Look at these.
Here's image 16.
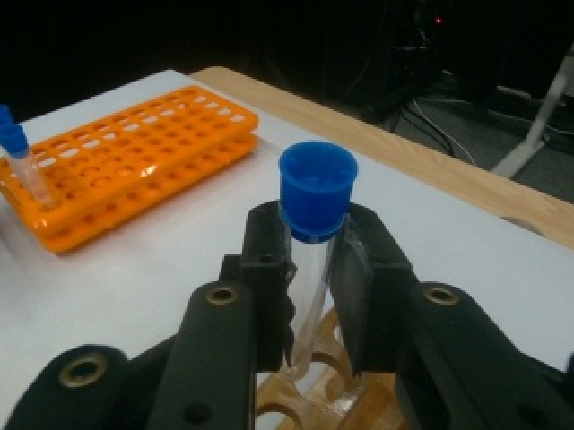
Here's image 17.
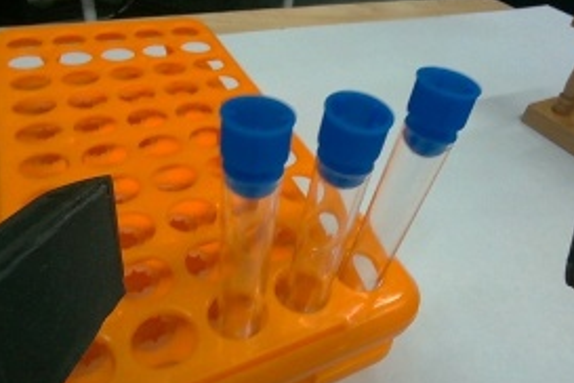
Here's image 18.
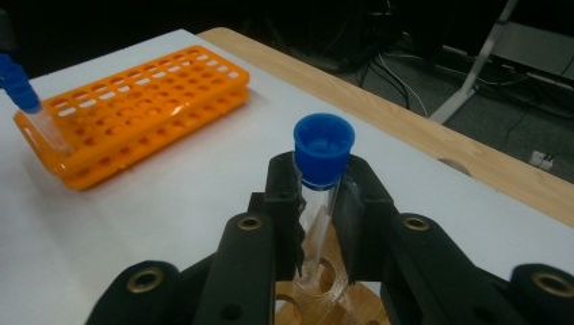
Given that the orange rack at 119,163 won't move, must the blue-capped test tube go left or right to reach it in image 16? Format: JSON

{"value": "right"}

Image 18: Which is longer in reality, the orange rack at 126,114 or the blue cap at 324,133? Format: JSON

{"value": "orange rack"}

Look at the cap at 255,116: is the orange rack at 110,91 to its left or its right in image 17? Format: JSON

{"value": "left"}

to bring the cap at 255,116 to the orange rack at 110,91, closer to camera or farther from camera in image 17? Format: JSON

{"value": "farther"}

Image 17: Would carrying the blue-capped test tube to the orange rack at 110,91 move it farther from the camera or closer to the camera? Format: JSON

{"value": "farther"}

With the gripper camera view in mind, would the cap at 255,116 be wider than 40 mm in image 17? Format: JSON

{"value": false}

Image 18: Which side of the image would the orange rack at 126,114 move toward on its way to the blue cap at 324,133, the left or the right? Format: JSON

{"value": "right"}

